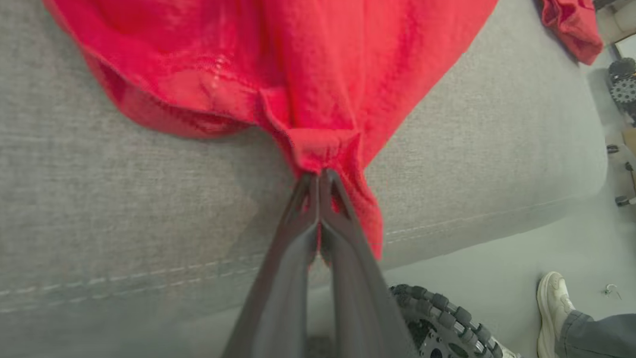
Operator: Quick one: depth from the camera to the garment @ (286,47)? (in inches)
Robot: 4.3 inches
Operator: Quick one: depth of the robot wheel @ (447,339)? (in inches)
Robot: 15.1 inches
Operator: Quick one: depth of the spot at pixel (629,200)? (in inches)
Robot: 61.6 inches
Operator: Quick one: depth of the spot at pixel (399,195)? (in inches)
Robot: 6.5 inches
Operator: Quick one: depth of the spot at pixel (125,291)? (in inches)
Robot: 4.0 inches
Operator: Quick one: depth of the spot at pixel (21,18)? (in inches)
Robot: 3.0 inches
